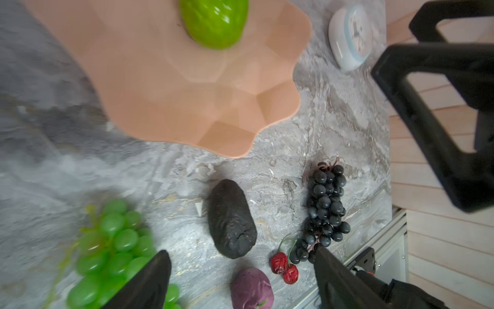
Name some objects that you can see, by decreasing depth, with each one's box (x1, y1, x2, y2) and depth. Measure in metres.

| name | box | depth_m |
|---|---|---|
| red cherry | [282, 264, 299, 285] | 0.284 |
| red cherry | [270, 252, 288, 274] | 0.273 |
| black avocado | [208, 179, 257, 259] | 0.195 |
| green fruit | [125, 211, 142, 229] | 0.170 |
| green fruit | [103, 199, 127, 214] | 0.169 |
| green fruit | [132, 236, 156, 256] | 0.164 |
| green fruit | [180, 0, 249, 49] | 0.160 |
| green fruit | [114, 229, 138, 252] | 0.154 |
| green fruit | [100, 213, 126, 238] | 0.152 |
| green grape bunch | [66, 199, 181, 309] | 0.150 |
| green fruit | [126, 256, 151, 281] | 0.147 |
| green fruit | [107, 252, 133, 276] | 0.145 |
| green fruit | [76, 250, 109, 276] | 0.141 |
| green fruit | [96, 277, 126, 306] | 0.141 |
| green fruit | [79, 230, 107, 255] | 0.139 |
| green fruit | [67, 275, 101, 309] | 0.133 |

